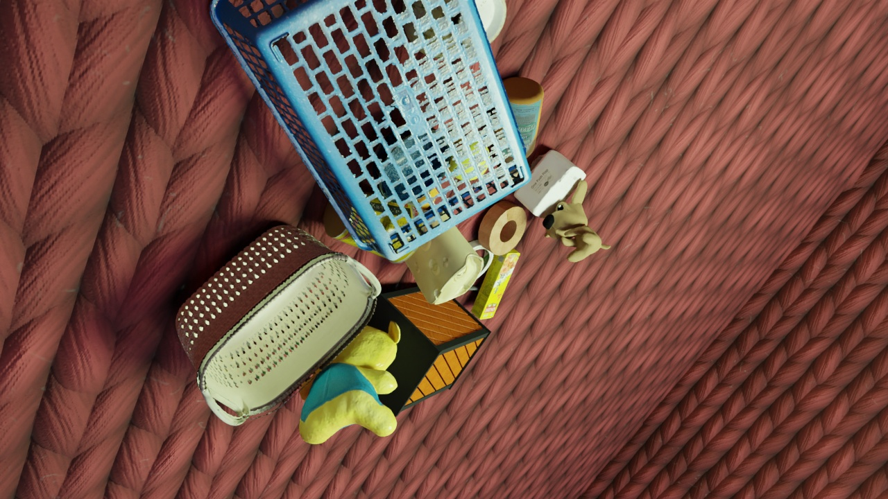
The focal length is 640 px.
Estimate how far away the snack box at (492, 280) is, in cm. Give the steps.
Edge pixels: (512, 249), (482, 320)
Actual size ~ 14.7 cm
Size in pixels = sqrt((512 - 482)**2 + (320 - 249)**2) = 77 px
Distance from the camera = focal length * actual size / size in pixels = 640 * 14.7 / 77 = 122.2 cm
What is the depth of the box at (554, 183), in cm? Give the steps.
Edge pixels: (523, 206), (569, 160)
Actual size ~ 11.2 cm
Size in pixels = sqrt((569 - 523)**2 + (206 - 160)**2) = 65 px
Distance from the camera = focal length * actual size / size in pixels = 640 * 11.2 / 65 = 110.3 cm
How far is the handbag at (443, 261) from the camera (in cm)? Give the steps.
Edge pixels: (422, 295), (490, 253)
Actual size ~ 12.3 cm
Size in pixels = sqrt((490 - 422)**2 + (295 - 253)**2) = 80 px
Distance from the camera = focal length * actual size / size in pixels = 640 * 12.3 / 80 = 98.4 cm
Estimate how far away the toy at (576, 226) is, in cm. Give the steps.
Edge pixels: (581, 179), (606, 249)
Actual size ~ 12.8 cm
Size in pixels = sqrt((606 - 581)**2 + (249 - 179)**2) = 74 px
Distance from the camera = focal length * actual size / size in pixels = 640 * 12.8 / 74 = 110.7 cm
